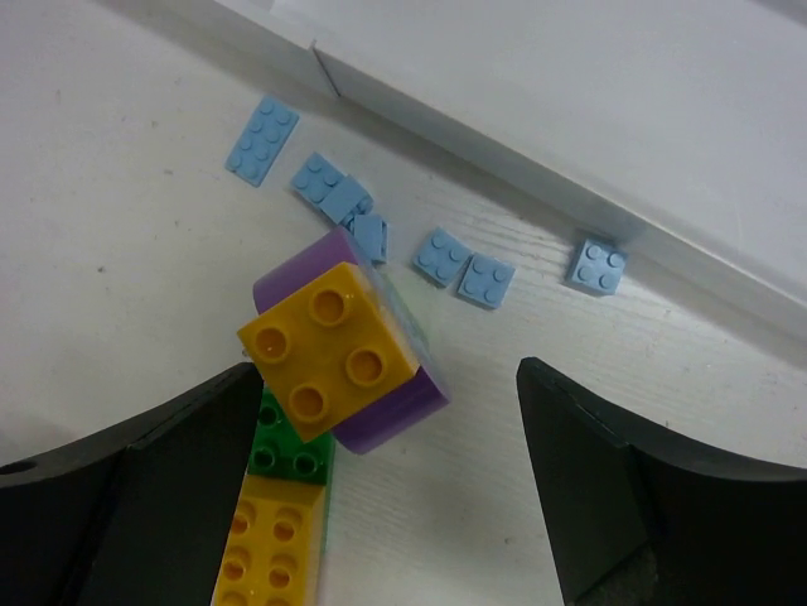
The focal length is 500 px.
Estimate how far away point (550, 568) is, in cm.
18.9
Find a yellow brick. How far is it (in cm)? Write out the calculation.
Position in the image: (329, 350)
Opposite edges: (294, 293), (364, 405)
Size in pixels = √((364 − 294)² + (405 − 293)²) = 132 px
Real size ≈ 3.0 cm
Depth = focal length × real size / size in pixels = 500 × 3.0 / 132 = 11.4 cm
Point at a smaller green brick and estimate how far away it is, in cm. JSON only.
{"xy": [281, 455], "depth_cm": 18.5}
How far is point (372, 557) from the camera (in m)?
0.195
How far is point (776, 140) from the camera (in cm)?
17.6
